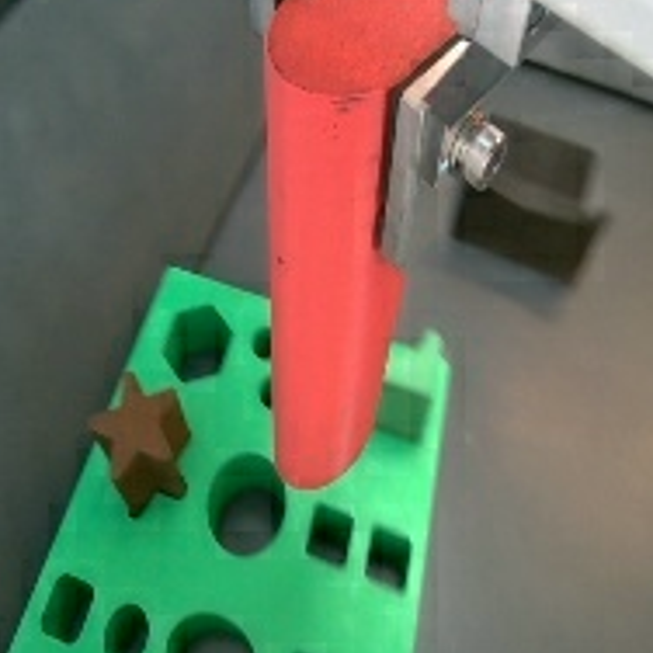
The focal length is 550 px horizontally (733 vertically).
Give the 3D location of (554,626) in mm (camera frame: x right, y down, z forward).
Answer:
(158, 156, 388)

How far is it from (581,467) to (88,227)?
1.358 ft

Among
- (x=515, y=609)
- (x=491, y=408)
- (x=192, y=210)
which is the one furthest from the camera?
(x=192, y=210)

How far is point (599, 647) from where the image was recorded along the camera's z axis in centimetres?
38.3

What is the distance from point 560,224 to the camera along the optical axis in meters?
0.47

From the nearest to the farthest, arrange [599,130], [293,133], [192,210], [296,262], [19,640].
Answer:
[293,133] < [296,262] < [19,640] < [192,210] < [599,130]

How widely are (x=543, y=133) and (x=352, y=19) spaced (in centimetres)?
46.0

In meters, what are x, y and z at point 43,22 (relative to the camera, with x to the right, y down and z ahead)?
(-0.218, -0.176, 0.402)

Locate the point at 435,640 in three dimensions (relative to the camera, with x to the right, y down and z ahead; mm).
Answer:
(75, 161, 382)

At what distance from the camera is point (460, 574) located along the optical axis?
1.312 ft

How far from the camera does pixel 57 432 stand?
1.299ft

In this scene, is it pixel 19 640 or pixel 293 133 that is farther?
pixel 19 640

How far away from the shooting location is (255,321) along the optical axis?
42.1cm

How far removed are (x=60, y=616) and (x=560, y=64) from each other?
2.082 ft

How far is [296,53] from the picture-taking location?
12.8cm

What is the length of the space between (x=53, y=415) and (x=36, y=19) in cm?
22.6

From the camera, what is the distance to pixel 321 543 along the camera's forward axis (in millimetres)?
401

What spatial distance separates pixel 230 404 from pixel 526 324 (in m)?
0.27

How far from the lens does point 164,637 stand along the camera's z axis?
1.084 ft

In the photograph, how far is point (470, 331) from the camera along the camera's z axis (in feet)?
1.58

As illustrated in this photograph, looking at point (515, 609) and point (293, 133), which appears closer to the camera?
point (293, 133)

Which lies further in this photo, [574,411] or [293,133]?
[574,411]

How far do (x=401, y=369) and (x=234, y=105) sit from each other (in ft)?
0.98
